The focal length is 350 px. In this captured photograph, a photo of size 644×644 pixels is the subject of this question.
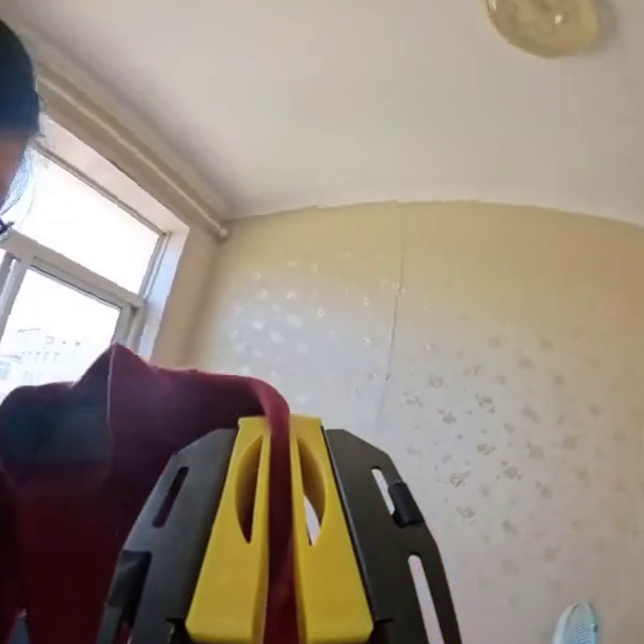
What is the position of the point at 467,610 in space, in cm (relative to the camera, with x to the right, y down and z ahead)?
(67.9, 115.8, 107.5)

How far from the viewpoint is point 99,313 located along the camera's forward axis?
6.167ft

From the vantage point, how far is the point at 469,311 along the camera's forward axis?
165.9cm

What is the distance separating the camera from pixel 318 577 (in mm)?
57

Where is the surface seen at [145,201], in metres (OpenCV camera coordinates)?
(-1.082, -0.828, 2.064)

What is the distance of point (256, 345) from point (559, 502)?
1.737 metres

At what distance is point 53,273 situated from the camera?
5.227 feet

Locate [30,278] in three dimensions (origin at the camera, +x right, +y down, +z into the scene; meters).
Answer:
(-1.506, -0.345, 1.484)

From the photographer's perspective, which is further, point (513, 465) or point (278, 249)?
point (278, 249)

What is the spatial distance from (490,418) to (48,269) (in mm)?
2340

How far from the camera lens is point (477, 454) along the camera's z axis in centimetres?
137.8

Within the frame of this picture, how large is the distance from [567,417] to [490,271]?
30.60 inches

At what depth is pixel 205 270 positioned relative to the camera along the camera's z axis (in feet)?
7.856

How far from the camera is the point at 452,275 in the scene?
1767 mm

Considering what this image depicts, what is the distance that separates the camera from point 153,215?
2.197 meters

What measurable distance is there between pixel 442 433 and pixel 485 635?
94.5 cm

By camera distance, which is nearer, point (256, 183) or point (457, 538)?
point (457, 538)

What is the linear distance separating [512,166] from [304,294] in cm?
132.7

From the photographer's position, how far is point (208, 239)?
2441 mm

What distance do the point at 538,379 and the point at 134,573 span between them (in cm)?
170.9
